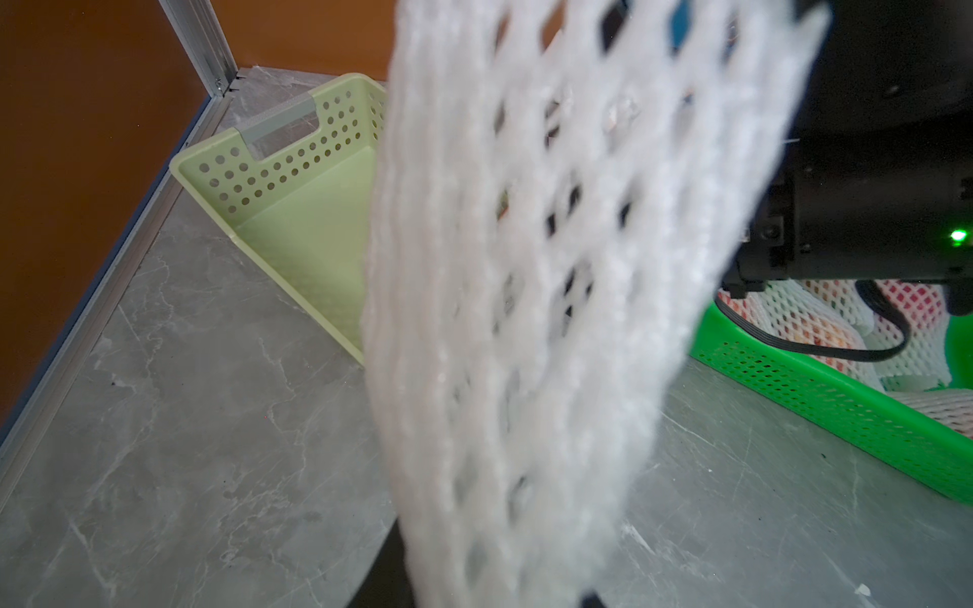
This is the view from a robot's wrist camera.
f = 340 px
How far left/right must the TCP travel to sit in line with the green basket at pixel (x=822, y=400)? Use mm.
Right 286 mm

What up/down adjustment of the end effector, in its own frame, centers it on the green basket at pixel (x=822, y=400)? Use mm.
Down 108 mm

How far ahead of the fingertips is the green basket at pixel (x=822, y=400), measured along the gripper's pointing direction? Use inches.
6.0 in

